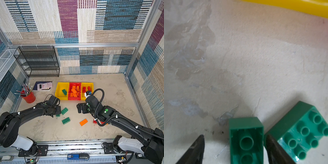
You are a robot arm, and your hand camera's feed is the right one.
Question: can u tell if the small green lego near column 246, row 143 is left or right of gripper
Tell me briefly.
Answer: Right!

